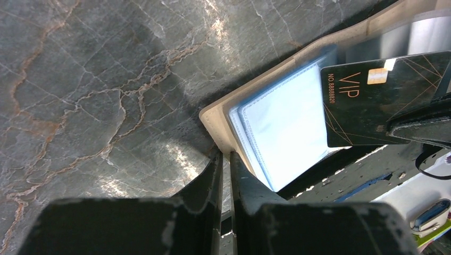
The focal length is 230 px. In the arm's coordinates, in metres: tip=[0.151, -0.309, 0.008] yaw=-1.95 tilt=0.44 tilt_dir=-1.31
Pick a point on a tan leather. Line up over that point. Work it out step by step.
Tan leather: pixel (390, 18)
Spot straight below the gripper: (224, 154)
Gap right in the image ≈ 0.092 m
Gap up in the image ≈ 0.079 m
Image right, in the arm's axes = (cos(yaw), sin(yaw)) = (cos(-1.95), sin(-1.95)) = (-0.370, -0.929)
Image up, in the arm's axes = (-sin(yaw), cos(yaw)) = (0.929, -0.370)
Move = gap right * image right + gap up * image up = 0.092 * (-0.370, -0.929) + 0.079 * (0.929, -0.370) = (0.039, -0.115) m
Goal = tip + move = (0.151, -0.309) + (0.039, -0.115) = (0.190, -0.424) m
Length of the move = sqrt(0.039^2 + (-0.115)^2) = 0.121 m
Lined up to begin with (within 0.02 m)? 0.121 >= 0.02, so no
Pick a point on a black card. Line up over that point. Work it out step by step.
Black card: pixel (375, 90)
Spot straight below the gripper: (224, 154)
Gap right in the image ≈ 0.079 m
Gap up in the image ≈ 0.045 m
Image right, in the arm's axes = (cos(yaw), sin(yaw)) = (cos(-1.95), sin(-1.95)) = (-0.370, -0.929)
Image up, in the arm's axes = (-sin(yaw), cos(yaw)) = (0.929, -0.370)
Move = gap right * image right + gap up * image up = 0.079 * (-0.370, -0.929) + 0.045 * (0.929, -0.370) = (0.013, -0.090) m
Goal = tip + move = (0.151, -0.309) + (0.013, -0.090) = (0.164, -0.399) m
Length of the move = sqrt(0.013^2 + (-0.090)^2) = 0.091 m
Lined up to begin with (within 0.02 m)? 0.091 >= 0.02, so no
